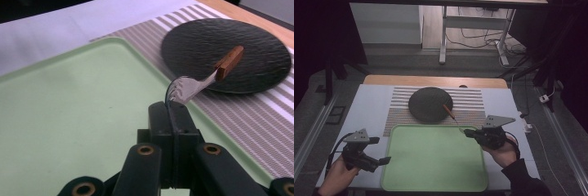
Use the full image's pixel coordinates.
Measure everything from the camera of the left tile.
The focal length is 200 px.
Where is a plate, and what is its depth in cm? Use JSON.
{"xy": [256, 48], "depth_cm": 35.0}
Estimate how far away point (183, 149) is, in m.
0.081
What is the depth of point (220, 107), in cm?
27.8
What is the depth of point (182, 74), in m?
0.307
